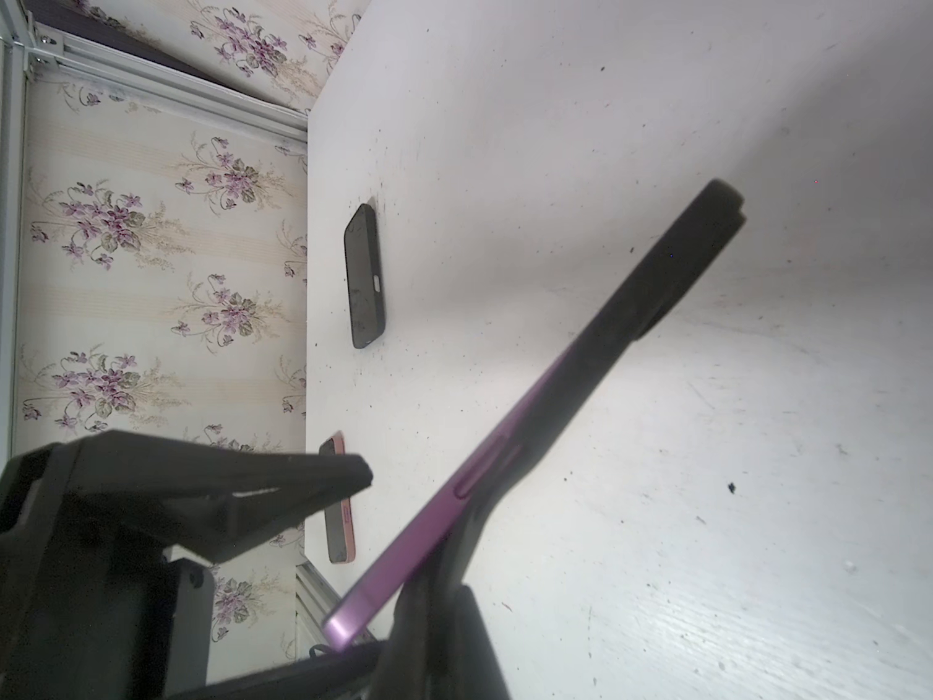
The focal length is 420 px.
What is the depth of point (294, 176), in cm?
77.3
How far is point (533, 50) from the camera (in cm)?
27.8
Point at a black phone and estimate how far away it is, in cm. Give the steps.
Pixel: (361, 246)
Endpoints: (358, 207), (369, 343)
Size in pixels = √((369 − 358)² + (343 − 207)²) = 136 px
True size ≈ 15.4 cm
Distance = focal length × true size ÷ size in pixels = 420 × 15.4 ÷ 136 = 47.6 cm
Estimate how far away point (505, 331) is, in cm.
29.5
